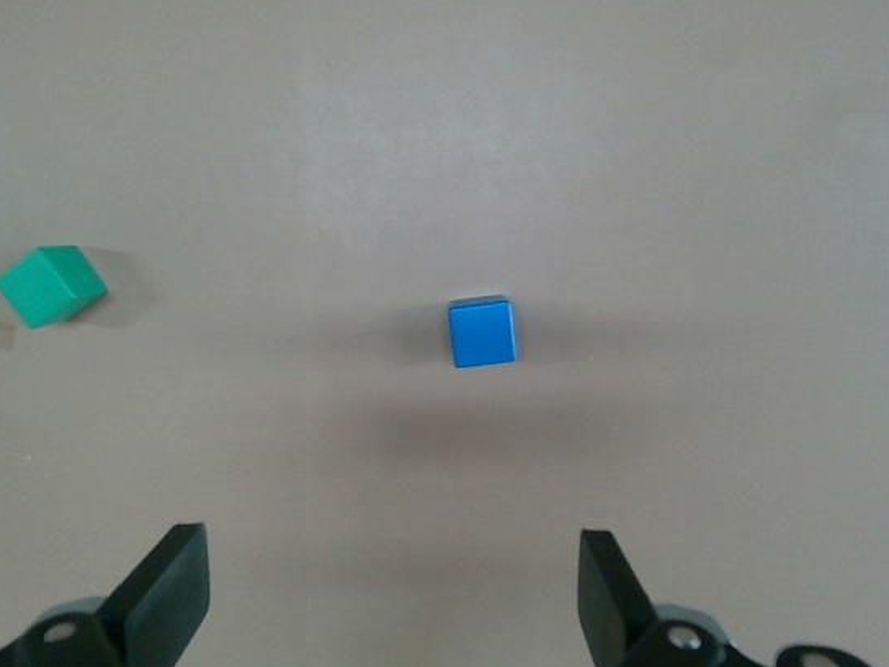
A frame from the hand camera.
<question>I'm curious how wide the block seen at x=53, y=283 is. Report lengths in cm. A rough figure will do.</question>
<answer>7 cm</answer>
